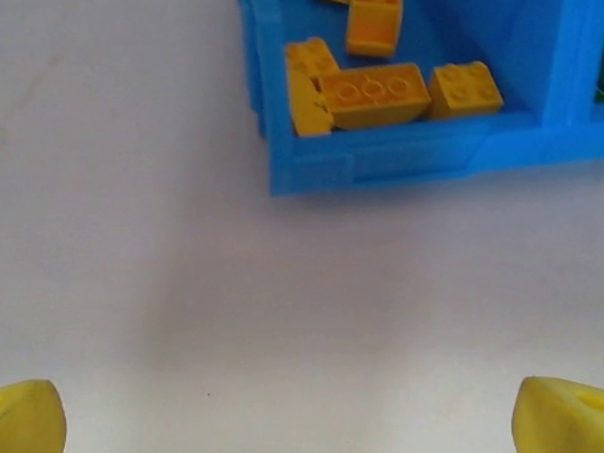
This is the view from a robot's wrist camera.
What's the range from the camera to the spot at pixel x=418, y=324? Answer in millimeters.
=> In camera coordinates, the spot at pixel x=418, y=324 has a depth of 272 mm.
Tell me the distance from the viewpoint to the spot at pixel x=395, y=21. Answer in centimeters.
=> The spot at pixel x=395, y=21 has a depth from the camera of 32.9 cm.
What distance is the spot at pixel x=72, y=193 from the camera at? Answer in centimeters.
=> From the viewpoint of this photo, the spot at pixel x=72, y=193 is 30.2 cm away.
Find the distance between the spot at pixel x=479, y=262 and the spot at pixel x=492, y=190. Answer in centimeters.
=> Measured point to point, the spot at pixel x=479, y=262 and the spot at pixel x=492, y=190 are 5.1 cm apart.
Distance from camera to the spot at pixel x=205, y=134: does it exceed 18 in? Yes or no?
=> no
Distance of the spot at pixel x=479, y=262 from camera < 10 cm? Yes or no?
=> no
